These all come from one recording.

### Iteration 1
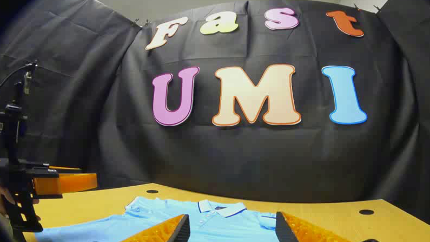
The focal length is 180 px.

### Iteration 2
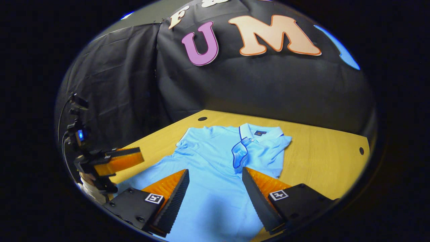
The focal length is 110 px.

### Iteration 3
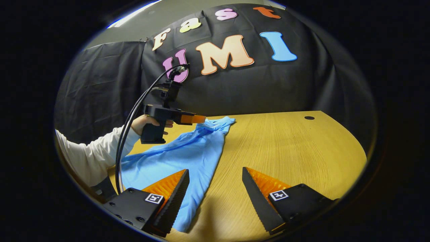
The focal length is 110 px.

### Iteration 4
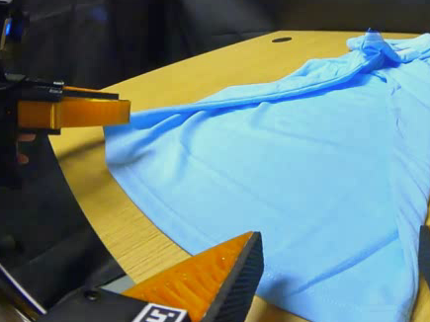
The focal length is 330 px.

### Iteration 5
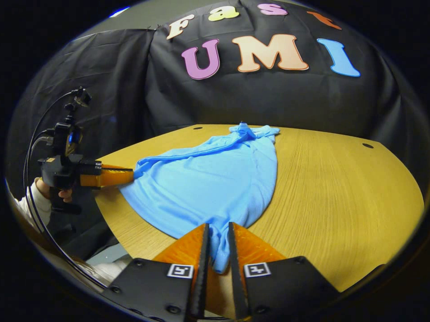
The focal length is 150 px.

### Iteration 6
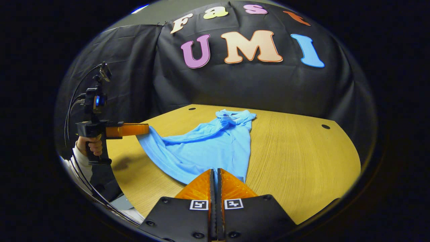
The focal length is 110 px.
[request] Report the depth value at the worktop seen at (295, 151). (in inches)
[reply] Looks like 9.1 inches.
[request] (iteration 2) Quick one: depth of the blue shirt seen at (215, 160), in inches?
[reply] I'd estimate 11.1 inches.
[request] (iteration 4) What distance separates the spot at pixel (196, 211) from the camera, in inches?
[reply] Its depth is about 9.5 inches.
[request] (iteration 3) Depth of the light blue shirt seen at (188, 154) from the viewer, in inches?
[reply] 12.2 inches from the camera.
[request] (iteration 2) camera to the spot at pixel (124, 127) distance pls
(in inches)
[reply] Roughly 22.7 inches.
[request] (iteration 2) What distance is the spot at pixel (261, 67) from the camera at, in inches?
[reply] 14.0 inches from the camera.
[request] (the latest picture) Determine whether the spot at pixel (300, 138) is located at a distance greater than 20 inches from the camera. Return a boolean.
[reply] False
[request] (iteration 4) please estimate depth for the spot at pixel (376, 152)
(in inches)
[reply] About 9.2 inches from the camera.
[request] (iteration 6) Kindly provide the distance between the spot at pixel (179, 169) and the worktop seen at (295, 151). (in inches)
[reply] Best guess: 11.9 inches.
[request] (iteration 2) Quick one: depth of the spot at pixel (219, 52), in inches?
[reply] Somewhere near 16.4 inches.
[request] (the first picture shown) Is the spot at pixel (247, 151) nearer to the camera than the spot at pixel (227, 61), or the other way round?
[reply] The nearer one is the spot at pixel (247, 151).
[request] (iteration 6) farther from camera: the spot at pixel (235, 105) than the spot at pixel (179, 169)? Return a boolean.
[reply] True
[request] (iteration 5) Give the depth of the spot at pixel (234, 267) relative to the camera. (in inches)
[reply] That's 2.5 inches.
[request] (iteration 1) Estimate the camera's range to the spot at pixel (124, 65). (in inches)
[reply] Depth: 37.7 inches.
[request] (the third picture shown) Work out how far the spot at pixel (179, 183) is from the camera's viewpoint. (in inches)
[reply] 3.8 inches.
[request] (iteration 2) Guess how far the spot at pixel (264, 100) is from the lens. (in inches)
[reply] I'd say 17.2 inches.
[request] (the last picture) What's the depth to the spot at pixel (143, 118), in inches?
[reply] The camera is 32.6 inches from the spot at pixel (143, 118).
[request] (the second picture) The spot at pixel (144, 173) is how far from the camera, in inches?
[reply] Maybe 10.2 inches.
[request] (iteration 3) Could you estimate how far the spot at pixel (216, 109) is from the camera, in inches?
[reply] About 29.3 inches.
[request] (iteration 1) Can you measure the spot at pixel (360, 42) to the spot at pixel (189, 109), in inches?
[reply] I get 36.9 inches.
